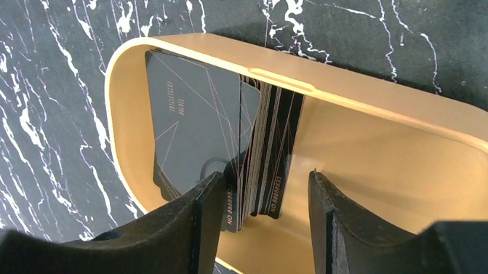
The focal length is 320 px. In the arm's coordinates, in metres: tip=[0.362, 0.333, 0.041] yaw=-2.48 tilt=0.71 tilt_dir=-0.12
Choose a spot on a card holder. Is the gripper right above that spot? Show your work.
Card holder: pixel (430, 162)
Going straight down, the gripper lands at: (278, 168)
Error right in the picture ≈ 0.067 m
Error up in the picture ≈ 0.016 m
Picture right, in the arm's axes = (cos(yaw), sin(yaw)) = (cos(-2.48), sin(-2.48)) = (-0.789, -0.614)
Picture up, in the arm's axes = (-sin(yaw), cos(yaw)) = (0.614, -0.789)
Move = error right × picture right + error up × picture up = 0.067 × (-0.789, -0.614) + 0.016 × (0.614, -0.789) = (-0.043, -0.054) m
Goal = tip + move = (0.362, 0.333) + (-0.043, -0.054) = (0.319, 0.279) m
Distance to move = √((-0.043)² + (-0.054)²) = 0.069 m
Lined up (within 0.02 m)? 0.069 ≥ 0.02, so no
